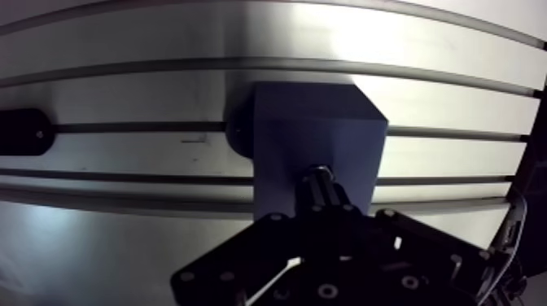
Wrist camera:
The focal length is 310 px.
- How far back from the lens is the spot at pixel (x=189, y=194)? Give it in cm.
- Approximately 27.4 centimetres
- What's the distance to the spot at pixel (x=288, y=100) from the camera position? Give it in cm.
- Approximately 18.6 centimetres
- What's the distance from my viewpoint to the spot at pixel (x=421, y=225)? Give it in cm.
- Approximately 12.0 centimetres
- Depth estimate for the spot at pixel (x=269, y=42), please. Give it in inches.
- Approximately 8.2 inches
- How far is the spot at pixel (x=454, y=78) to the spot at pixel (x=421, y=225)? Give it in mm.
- Approximately 169 millimetres
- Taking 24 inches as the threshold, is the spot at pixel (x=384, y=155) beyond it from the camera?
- No
